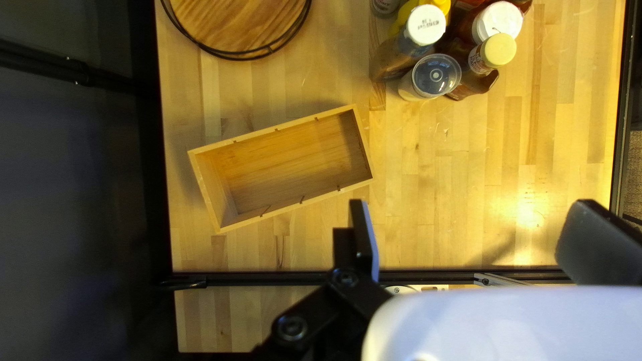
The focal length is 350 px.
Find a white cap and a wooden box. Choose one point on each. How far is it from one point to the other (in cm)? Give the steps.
White cap: pixel (426, 19), depth ≈ 37.5 cm
Wooden box: pixel (282, 167), depth ≈ 60.2 cm
Offset in the image plane ≈ 23.0 cm
Depth offset = 60.2 - 37.5 = 22.7 cm
Straight-line distance = sqrt(offset in the image plane^2 + depth offset^2) = sqrt(23.0^2 + 22.7^2) = 32.3 cm
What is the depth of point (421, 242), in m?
0.619
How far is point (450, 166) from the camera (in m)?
0.602
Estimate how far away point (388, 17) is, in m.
0.575
